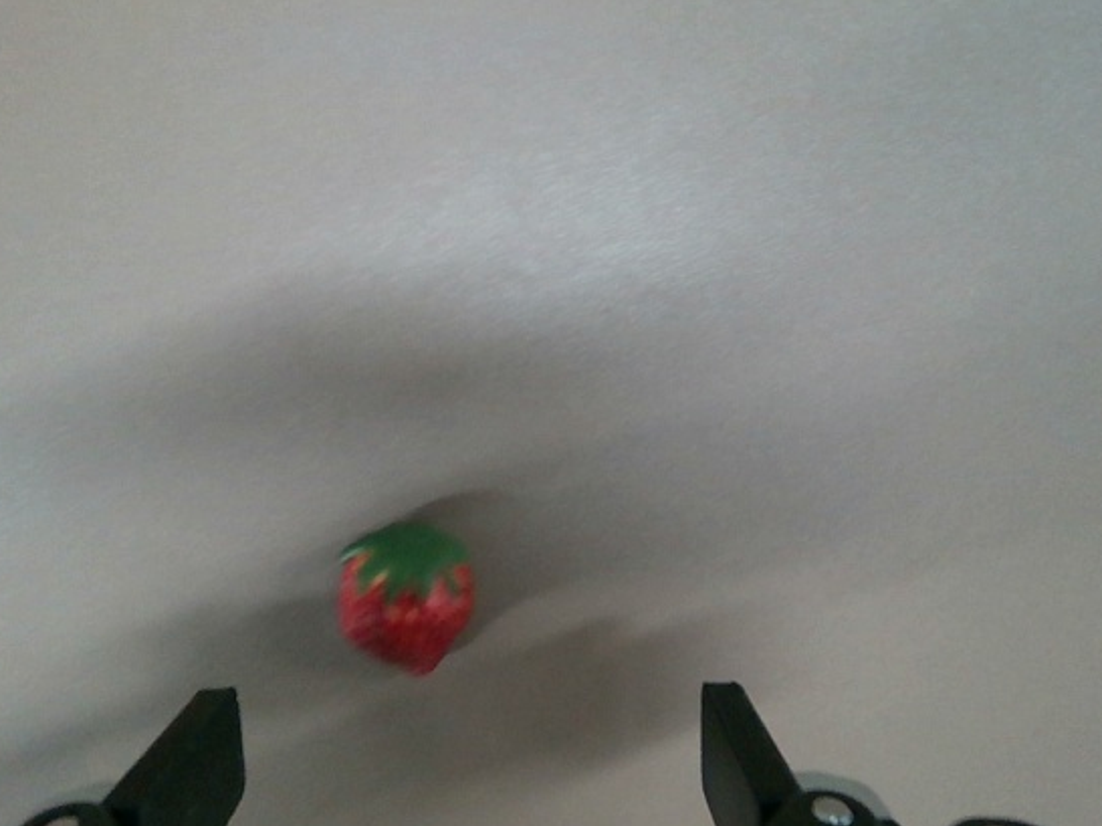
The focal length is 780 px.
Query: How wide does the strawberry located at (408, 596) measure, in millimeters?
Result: 33 mm
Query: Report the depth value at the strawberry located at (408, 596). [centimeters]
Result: 17.3 cm
